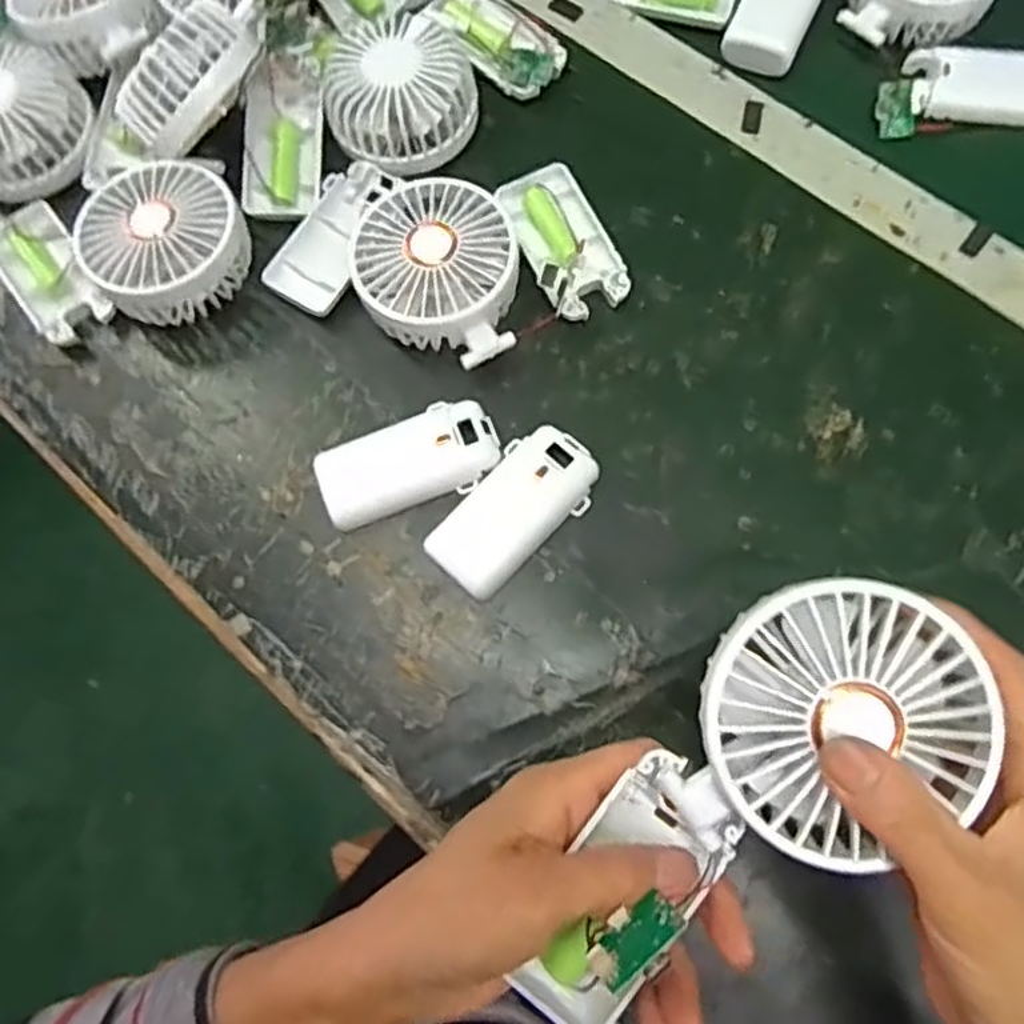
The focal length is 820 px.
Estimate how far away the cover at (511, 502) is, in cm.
40.9
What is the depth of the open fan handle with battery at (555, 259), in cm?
45.4
